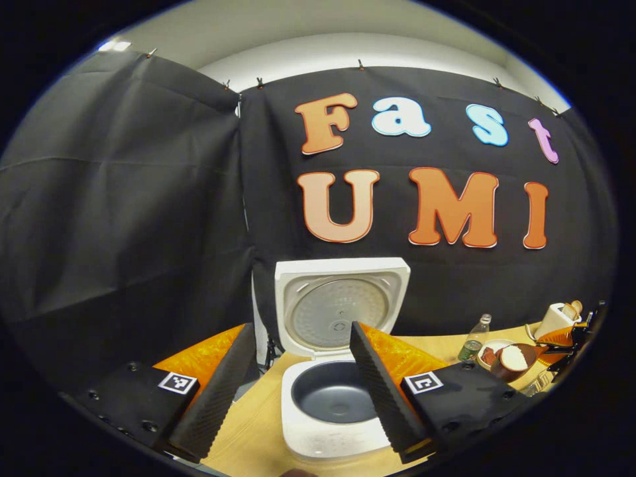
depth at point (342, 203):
80.8 centimeters.
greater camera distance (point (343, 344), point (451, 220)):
Point (451, 220).
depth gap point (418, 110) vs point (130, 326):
24.4 centimeters.
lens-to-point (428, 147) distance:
62.5 centimeters.
